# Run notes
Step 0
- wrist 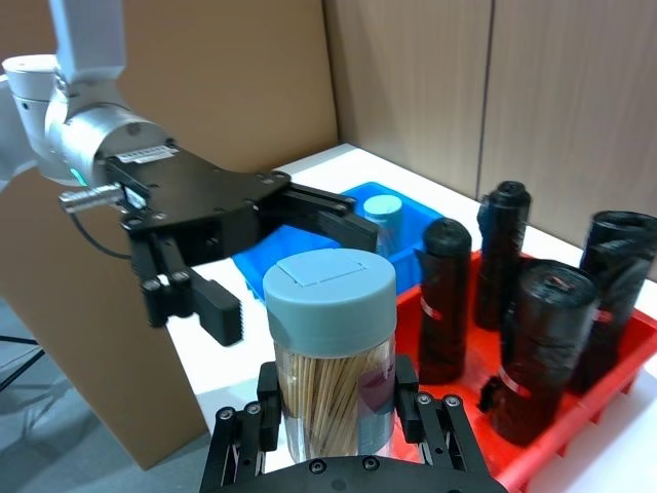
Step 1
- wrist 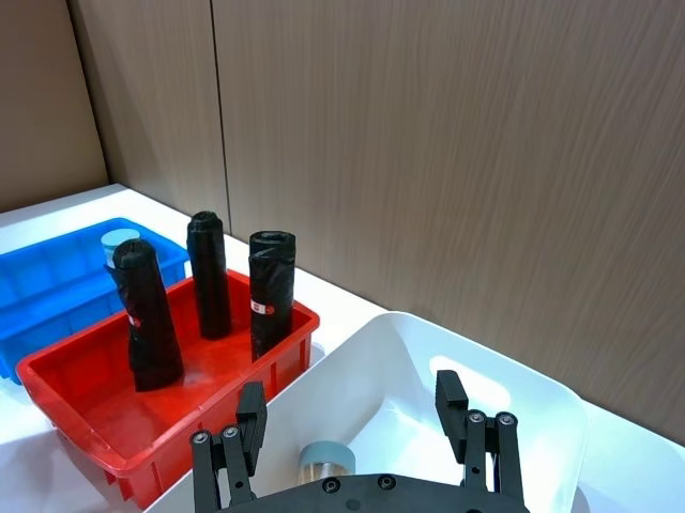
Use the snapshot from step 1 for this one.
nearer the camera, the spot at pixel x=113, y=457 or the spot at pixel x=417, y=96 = The spot at pixel x=113, y=457
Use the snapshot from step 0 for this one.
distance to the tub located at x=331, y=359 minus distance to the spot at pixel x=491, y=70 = -16.1 inches
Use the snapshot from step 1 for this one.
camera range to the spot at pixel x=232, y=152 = 26.7 inches
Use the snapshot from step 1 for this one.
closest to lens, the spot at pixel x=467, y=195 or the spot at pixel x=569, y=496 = The spot at pixel x=569, y=496
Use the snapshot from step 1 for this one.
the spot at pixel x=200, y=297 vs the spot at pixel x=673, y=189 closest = The spot at pixel x=673, y=189
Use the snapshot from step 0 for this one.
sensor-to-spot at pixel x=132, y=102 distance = 26.9 inches
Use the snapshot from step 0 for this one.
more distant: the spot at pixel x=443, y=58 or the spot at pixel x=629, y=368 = The spot at pixel x=443, y=58
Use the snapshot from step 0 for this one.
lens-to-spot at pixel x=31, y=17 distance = 22.7 inches
